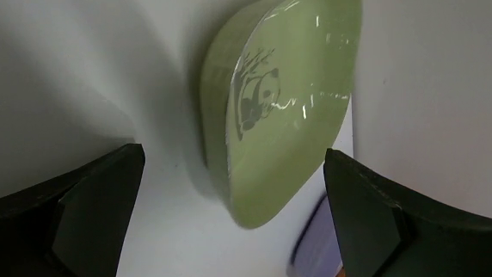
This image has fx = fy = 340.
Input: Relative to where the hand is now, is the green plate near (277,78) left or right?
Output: right
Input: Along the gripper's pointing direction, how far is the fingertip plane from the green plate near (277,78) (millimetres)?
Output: 84
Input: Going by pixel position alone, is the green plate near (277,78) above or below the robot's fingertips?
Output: above
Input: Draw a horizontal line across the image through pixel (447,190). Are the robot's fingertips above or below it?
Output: above
